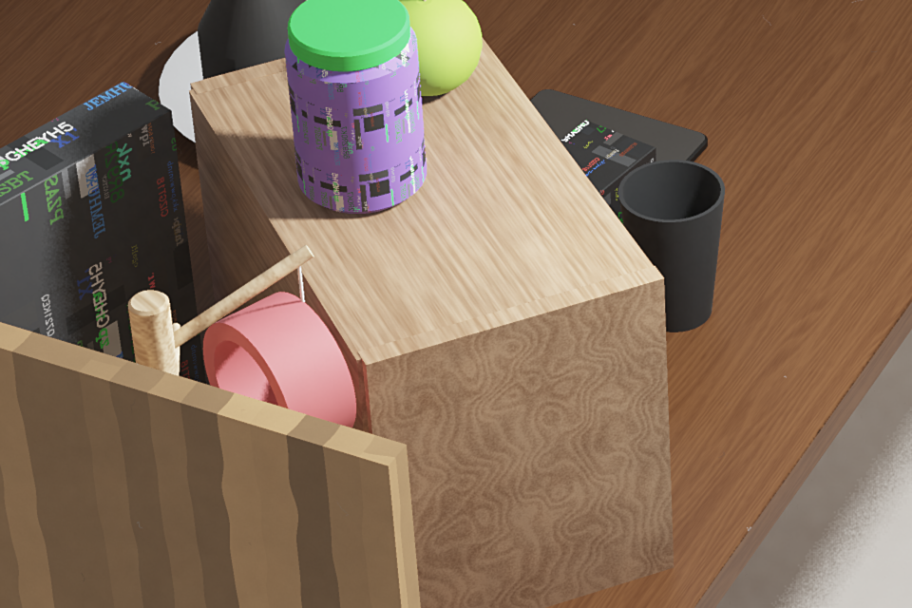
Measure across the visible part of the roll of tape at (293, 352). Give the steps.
Actual span ~ 9.5 cm
Endpoints: (209, 327), (347, 368)
Span in the image = sqrt((347 - 209)**2 + (368 - 327)**2) = 144 px
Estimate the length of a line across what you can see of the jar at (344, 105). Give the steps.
Actual span ~ 8.5 cm
Endpoints: (291, 110), (421, 100)
Span in the image = sqrt((421 - 291)**2 + (110 - 100)**2) = 130 px
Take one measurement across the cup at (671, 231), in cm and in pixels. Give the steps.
Actual span ~ 12.6 cm
Endpoints: (671, 160), (671, 332)
Span in the image = 332 - 160 = 172 px
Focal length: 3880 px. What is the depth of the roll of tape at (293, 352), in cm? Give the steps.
Depth = focal length * actual span / span in the image = 3880 * 9.5 / 144 = 256.0 cm
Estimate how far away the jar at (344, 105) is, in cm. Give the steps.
Depth = focal length * actual span / span in the image = 3880 * 8.5 / 130 = 253.7 cm
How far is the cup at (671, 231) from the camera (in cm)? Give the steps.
Depth = focal length * actual span / span in the image = 3880 * 12.6 / 172 = 284.2 cm
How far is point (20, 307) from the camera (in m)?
2.602
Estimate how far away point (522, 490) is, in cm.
255.3
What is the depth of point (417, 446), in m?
2.497
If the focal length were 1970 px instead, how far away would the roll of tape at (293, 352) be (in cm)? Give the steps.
Depth = focal length * actual span / span in the image = 1970 * 9.5 / 144 = 130.0 cm
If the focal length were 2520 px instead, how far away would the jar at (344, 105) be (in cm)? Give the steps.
Depth = focal length * actual span / span in the image = 2520 * 8.5 / 130 = 164.8 cm
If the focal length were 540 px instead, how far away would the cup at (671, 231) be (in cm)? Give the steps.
Depth = focal length * actual span / span in the image = 540 * 12.6 / 172 = 39.6 cm
